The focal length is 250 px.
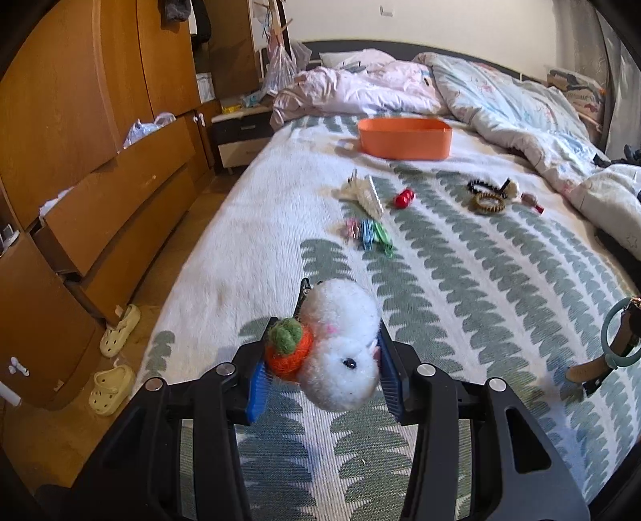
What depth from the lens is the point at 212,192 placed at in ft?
4.602

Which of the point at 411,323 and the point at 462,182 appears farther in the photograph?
the point at 462,182

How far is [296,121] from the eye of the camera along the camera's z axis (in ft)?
2.728

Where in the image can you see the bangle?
(619, 337)

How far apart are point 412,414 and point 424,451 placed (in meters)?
0.020

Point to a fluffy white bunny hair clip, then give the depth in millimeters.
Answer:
(341, 345), 85 millimeters

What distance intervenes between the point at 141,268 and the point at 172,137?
553 millimetres

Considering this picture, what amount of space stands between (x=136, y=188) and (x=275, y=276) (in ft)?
2.531

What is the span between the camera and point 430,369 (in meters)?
0.074

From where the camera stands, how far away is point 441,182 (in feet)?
1.210

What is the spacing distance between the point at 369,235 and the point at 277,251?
104mm

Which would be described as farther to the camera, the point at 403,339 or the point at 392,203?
the point at 392,203

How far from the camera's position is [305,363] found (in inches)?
3.21

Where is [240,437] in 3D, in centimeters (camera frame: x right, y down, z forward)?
(-5.3, 11.3, 12.4)

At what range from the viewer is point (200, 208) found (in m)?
1.271

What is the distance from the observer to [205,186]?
4.738 feet

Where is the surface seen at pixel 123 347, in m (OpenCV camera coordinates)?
(-0.712, 0.308, 0.638)

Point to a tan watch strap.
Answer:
(589, 371)

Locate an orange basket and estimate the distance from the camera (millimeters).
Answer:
(405, 136), 411 millimeters

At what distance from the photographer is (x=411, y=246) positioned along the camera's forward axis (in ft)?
0.879

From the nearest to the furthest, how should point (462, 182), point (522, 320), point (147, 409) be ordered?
1. point (147, 409)
2. point (522, 320)
3. point (462, 182)
